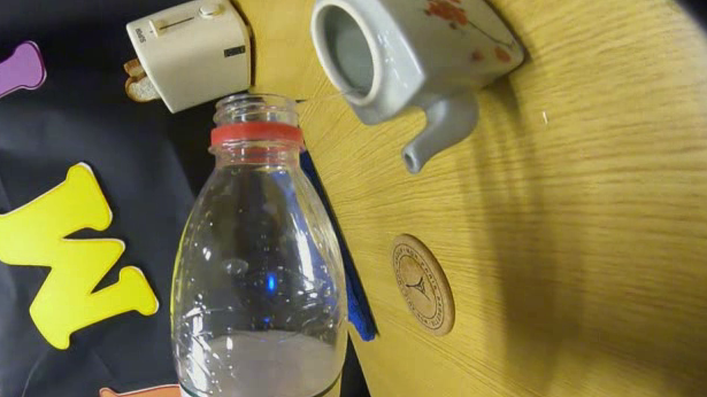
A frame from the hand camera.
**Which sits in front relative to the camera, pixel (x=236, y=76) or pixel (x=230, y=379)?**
Pixel (x=230, y=379).

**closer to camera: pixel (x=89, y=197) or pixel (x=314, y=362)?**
Pixel (x=314, y=362).

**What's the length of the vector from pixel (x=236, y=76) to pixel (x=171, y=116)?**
18.7 cm.

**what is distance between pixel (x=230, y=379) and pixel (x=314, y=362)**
2.4 cm.

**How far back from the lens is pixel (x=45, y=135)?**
50.4 cm.

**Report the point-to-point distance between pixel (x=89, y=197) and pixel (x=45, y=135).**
18.1 cm.

